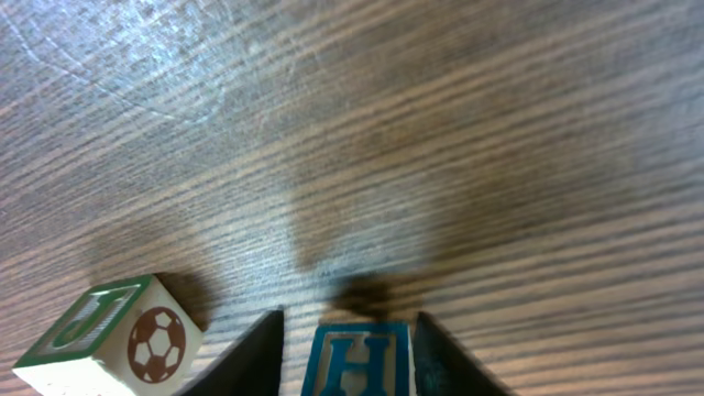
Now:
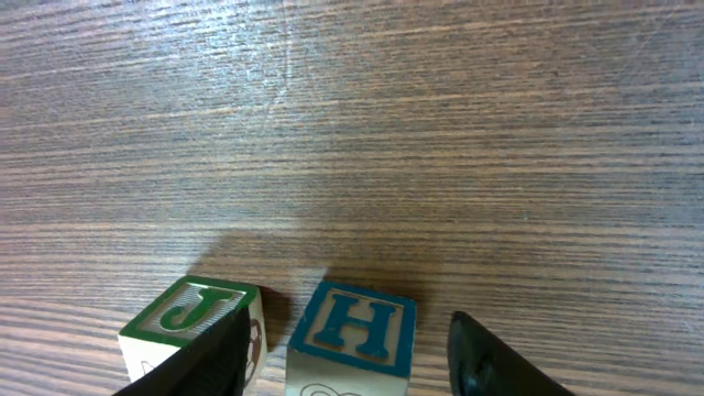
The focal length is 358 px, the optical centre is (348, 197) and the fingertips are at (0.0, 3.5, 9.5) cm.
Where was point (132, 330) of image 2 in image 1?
[29, 359]
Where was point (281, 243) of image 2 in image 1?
[145, 225]
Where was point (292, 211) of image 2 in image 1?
[132, 189]
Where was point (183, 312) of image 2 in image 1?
[77, 325]
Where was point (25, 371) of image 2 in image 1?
out of view
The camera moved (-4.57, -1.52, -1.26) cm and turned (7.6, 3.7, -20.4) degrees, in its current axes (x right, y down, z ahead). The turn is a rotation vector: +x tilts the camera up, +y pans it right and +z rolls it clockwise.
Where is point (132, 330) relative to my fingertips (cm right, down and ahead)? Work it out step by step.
In image 1: (29, 359)
Lens distortion: small
Without the rotation = (29, 359) rotated by (-7.6, -3.7, 20.4) degrees = (-84, 288)
Parallax in x = -84 − 132 = -216 px
Pixels from centre = -84 − 348 = -432 px
Depth = (focal length × move right − pixels from centre × move ahead) ÷ parallax = (358 × (-4.57) − (-432) × (-1.26)) ÷ (-216) = (-1636.06 − 544.32) ÷ (-216) = -2180.38 ÷ (-216) = 10.1 cm
Right of the camera = (x − centre x) × depth ÷ focal length = (132 − 348) × 10.1 ÷ 358 = -6.1 cm
Down from the camera = (y − centre y) × depth ÷ focal length = (330 − 197) × 10.1 ÷ 358 = 3.8 cm
From the fingertips = (right, down, depth) − fingertips = (-6.1, 3.8, 10.1) − (0.0, 3.5, 9.5) = (-6.1, 0.3, 0.6) cm
Is that point where the fingertips would close? no
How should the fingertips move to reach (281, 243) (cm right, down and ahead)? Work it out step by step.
In image 1: (145, 225)
Lens distortion: small
Without the rotation = (145, 225) rotated by (-7.6, -3.7, 20.4) degrees = (107, 194)
Parallax in x = 107 − 281 = -174 px
Pixels from centre = 107 − 348 = -241 px
Depth = (focal length × move right − pixels from centre × move ahead) ÷ parallax = (358 × (-4.57) − (-241) × (-1.26)) ÷ (-174) = (-1636.06 − 303.66) ÷ (-174) = -1939.72 ÷ (-174) = 11.1 cm
Right of the camera = (x − centre x) × depth ÷ focal length = (281 − 348) × 11.1 ÷ 358 = -2.1 cm
Down from the camera = (y − centre y) × depth ÷ focal length = (243 − 197) × 11.1 ÷ 358 = 1.4 cm
From the fingertips = (right, down, depth) − fingertips = (-2.1, 1.4, 11.1) − (0.0, 3.5, 9.5) = (-2.1, -2.1, 1.6) cm
Is that point where the fingertips would close? no
